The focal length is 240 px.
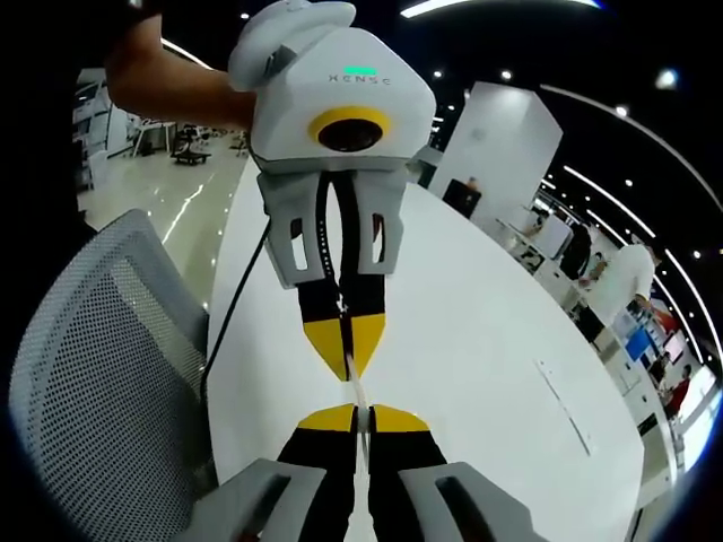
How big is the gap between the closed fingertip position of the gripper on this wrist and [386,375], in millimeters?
165

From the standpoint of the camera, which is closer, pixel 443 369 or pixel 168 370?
pixel 168 370

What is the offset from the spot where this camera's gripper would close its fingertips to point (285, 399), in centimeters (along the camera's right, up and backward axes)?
(-8.8, -5.7, -8.8)

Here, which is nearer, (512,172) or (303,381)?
(303,381)

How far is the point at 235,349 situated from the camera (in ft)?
0.771

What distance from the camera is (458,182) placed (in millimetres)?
2290

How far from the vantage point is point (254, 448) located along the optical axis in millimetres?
164

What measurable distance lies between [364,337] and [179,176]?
400.3 cm

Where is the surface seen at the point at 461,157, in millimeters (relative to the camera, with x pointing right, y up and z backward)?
(1163, 1526, -2283)

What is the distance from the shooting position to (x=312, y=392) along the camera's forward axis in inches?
9.14

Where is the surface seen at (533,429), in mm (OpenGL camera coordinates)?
(286, -233, -265)

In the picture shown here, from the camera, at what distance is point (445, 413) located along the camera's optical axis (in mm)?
260

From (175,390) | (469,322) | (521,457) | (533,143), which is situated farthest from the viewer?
(533,143)

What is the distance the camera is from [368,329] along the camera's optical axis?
16.4cm

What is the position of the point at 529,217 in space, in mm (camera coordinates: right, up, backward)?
(1821, 777, -2030)

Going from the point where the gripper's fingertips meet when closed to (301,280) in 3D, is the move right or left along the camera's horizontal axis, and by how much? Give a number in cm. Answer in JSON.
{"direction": "left", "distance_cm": 4.9}

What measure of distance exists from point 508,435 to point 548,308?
0.693 meters

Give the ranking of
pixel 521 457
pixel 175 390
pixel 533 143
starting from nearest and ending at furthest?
pixel 175 390, pixel 521 457, pixel 533 143

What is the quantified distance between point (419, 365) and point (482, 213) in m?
2.658

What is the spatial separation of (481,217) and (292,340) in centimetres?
275.5

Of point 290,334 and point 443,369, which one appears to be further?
point 443,369

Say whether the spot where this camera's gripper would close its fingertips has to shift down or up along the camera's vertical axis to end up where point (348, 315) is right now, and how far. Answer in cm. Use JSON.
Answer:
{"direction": "up", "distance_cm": 3.7}

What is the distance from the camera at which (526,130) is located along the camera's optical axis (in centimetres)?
174.9

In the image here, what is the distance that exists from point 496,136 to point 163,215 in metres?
3.688

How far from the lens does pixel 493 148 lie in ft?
6.630

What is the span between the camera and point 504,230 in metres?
2.278

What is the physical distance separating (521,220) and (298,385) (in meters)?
2.757
